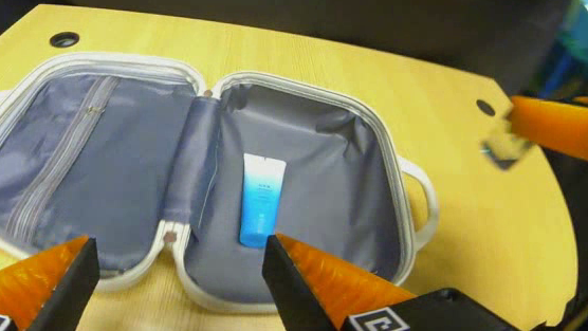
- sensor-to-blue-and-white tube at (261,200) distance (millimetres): 320
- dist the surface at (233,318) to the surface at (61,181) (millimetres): 203
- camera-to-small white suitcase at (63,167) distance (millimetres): 247
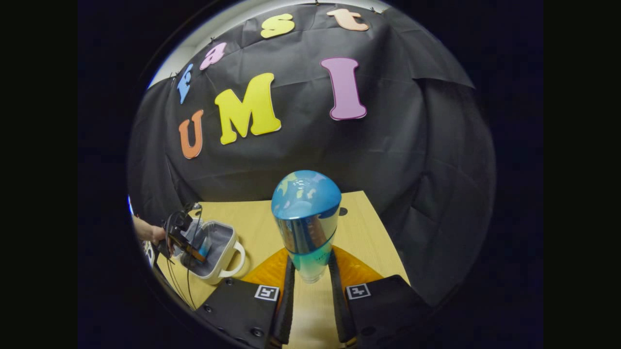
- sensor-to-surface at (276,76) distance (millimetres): 509
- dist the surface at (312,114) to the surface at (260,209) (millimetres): 555
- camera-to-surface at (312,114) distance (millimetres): 597
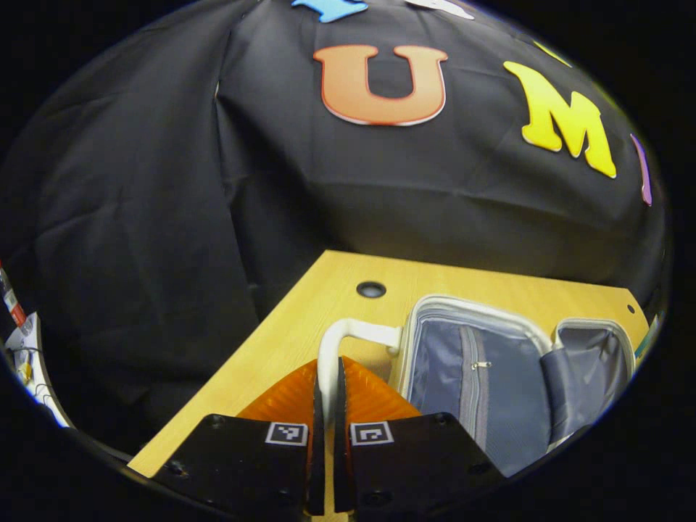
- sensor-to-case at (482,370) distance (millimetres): 170
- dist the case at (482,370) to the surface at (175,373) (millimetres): 629
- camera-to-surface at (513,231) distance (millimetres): 390
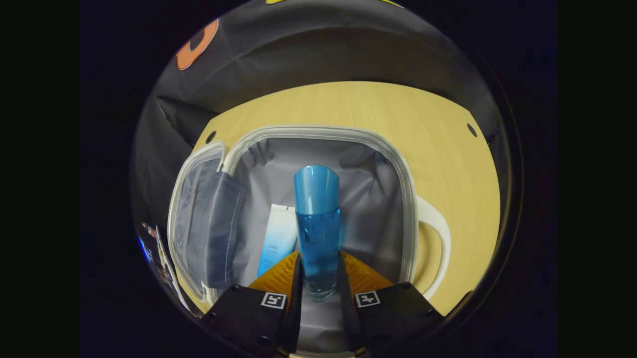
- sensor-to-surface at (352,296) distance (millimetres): 75
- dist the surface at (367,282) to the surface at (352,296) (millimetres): 19
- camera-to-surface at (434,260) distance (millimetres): 171
